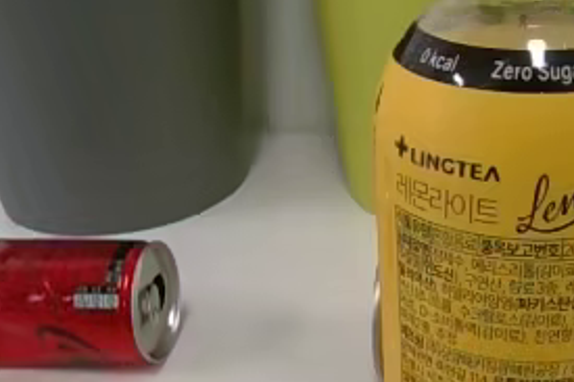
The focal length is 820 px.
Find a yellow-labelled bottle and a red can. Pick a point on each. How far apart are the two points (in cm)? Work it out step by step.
Yellow-labelled bottle: at (533, 163), depth ≈ 13.6 cm
Red can: at (3, 303), depth ≈ 34.0 cm
Difference in the image plane ≈ 18.1 cm
Depth difference = 34.0 - 13.6 = 20.4 cm
Straight-line distance = √(difference in the image plane² + depth difference²) = √(18.1² + 20.4²) = 27.3 cm
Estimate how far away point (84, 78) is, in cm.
42.4
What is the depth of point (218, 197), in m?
0.506
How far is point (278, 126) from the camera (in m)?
0.593
